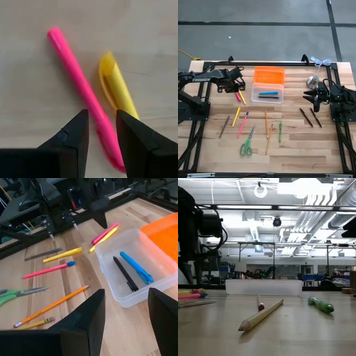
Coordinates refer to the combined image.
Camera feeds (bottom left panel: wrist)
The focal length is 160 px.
Looking through the camera, pixel x=36, y=315 is about 375 millimeters away.
The camera's distance to pixel x=9, y=292 comes out to 484 millimeters.
Measured from the camera, the black pen near x=125, y=274 is 352 millimeters away.
Between the blue pen near x=136, y=267 and pixel x=157, y=282, the more distant from the lens is the blue pen near x=136, y=267.
In this image, the depth of pixel x=122, y=340 is roughly 255 millimeters.
Of pixel x=4, y=195 and pixel x=97, y=191, the one in front from the camera's view is pixel x=97, y=191.
In camera coordinates, pixel x=30, y=274 has a depth of 520 millimeters.
